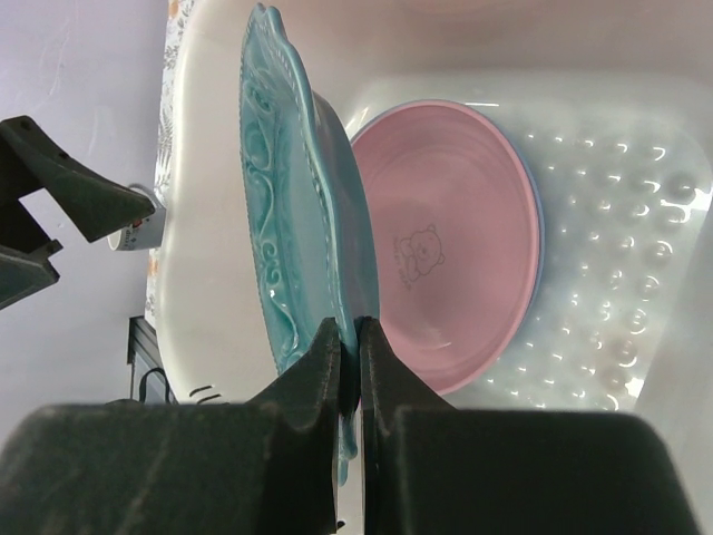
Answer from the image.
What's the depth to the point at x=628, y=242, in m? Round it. Around 0.23 metres
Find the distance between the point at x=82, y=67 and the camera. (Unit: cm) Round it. Around 66 centimetres
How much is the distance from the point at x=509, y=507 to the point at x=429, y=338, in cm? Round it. Around 27 centimetres
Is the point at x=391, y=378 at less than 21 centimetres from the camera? Yes
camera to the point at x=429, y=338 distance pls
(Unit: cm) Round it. Around 30 centimetres
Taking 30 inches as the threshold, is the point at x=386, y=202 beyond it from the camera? No
